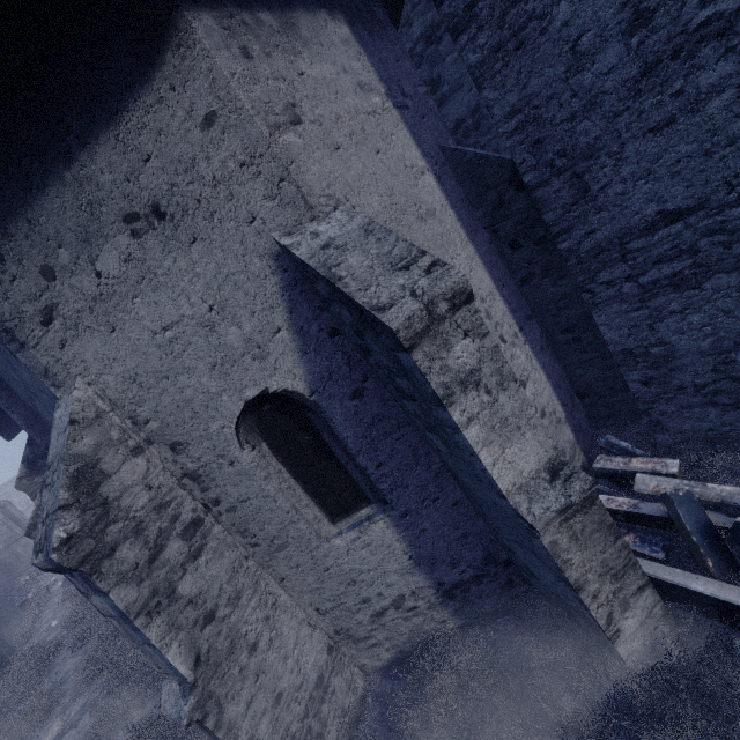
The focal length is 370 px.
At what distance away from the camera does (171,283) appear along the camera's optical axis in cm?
347

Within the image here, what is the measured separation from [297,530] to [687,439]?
195 inches

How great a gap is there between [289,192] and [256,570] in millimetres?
4098

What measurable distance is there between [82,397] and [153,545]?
162 cm

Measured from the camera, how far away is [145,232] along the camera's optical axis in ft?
10.9

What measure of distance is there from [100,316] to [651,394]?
6.45 metres

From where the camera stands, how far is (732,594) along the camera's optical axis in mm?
3148

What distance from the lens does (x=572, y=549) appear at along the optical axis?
3.01 m

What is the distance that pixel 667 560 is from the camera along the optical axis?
3889 mm

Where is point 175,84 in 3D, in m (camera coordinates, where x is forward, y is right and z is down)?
(2.97, -1.56, -2.29)

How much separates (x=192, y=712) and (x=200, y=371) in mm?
3147

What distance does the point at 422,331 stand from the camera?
2615mm

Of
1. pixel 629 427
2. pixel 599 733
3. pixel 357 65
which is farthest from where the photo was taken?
pixel 629 427

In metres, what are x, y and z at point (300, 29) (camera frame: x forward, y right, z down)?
(3.58, -0.68, -3.29)

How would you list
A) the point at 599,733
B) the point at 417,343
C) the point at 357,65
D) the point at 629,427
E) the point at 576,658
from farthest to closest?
the point at 629,427 > the point at 357,65 > the point at 576,658 > the point at 599,733 > the point at 417,343

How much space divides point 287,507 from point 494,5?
5490mm

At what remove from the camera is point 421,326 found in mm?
2598

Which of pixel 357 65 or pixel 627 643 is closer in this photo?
pixel 627 643

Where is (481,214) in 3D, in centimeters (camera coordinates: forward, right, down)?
(495, 149, -208)

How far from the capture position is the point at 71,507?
3.26 m

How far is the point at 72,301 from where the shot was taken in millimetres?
3553

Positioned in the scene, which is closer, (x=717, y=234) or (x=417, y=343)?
(x=417, y=343)
